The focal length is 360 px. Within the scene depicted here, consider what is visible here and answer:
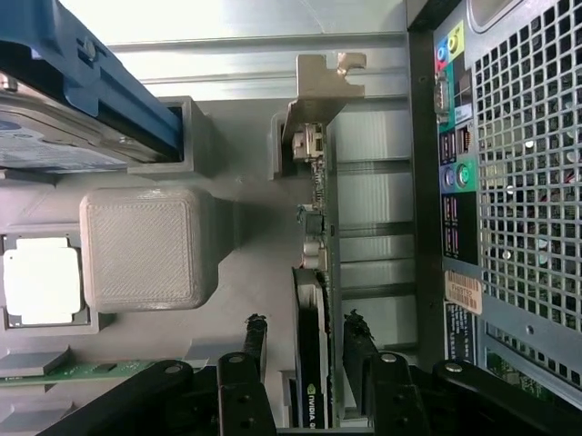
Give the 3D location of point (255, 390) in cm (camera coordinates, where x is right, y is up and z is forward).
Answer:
(-0.9, -4.1, 8.7)

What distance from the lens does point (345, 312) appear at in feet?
0.756

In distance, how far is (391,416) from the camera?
76mm

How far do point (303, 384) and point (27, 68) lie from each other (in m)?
0.138

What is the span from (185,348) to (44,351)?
85 mm

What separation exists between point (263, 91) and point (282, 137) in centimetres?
6.5

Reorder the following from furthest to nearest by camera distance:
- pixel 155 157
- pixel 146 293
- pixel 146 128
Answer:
pixel 155 157 > pixel 146 128 > pixel 146 293

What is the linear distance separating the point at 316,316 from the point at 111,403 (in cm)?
8.3

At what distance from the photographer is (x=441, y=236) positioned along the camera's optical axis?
210mm

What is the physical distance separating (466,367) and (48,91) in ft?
0.423

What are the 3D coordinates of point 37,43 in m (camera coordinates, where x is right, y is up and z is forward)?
(-0.051, 0.036, 0.072)

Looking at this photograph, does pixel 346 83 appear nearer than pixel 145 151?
Yes

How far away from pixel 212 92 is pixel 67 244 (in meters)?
0.124

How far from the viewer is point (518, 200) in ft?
0.475

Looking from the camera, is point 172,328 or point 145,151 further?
point 172,328

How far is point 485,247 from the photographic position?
6.64 inches

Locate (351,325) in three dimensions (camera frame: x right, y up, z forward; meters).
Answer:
(0.025, -0.042, 0.144)

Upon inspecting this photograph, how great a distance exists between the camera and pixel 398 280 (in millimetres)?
230

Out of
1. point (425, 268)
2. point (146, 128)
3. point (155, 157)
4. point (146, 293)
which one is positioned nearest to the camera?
point (146, 293)

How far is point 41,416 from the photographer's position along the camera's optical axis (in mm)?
212

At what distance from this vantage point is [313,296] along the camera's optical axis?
0.148m

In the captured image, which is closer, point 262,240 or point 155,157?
point 155,157

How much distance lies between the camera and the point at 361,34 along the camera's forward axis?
8.76 inches
